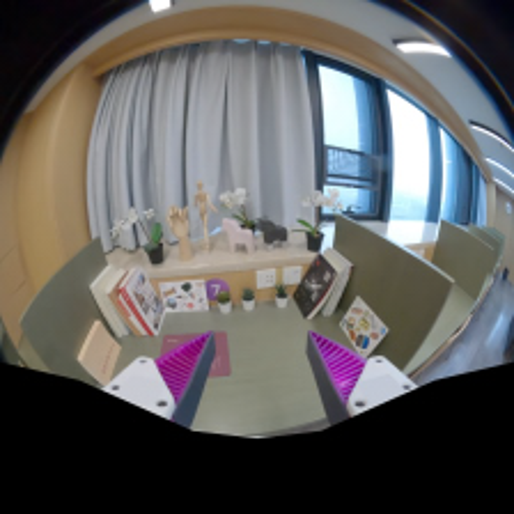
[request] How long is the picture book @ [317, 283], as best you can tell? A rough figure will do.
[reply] I'd guess 249 millimeters.
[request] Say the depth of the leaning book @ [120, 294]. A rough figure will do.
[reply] 624 millimeters.
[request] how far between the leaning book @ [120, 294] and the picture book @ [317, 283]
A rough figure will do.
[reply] Estimated: 798 millimeters.
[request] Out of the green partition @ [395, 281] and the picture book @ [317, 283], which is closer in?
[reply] Pretty sure it's the green partition.
